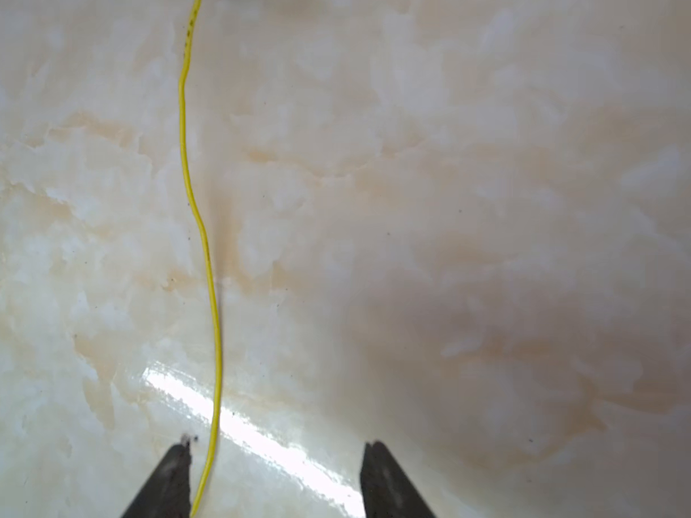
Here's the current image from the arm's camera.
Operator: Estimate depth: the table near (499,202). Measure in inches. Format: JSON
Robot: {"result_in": 7.0}
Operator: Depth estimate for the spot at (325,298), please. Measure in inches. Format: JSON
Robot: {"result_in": 7.0}
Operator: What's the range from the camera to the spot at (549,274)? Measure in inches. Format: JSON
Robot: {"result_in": 6.8}
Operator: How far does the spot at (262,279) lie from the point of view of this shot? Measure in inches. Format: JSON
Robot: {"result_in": 7.1}
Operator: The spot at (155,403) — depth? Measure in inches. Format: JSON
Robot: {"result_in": 7.0}
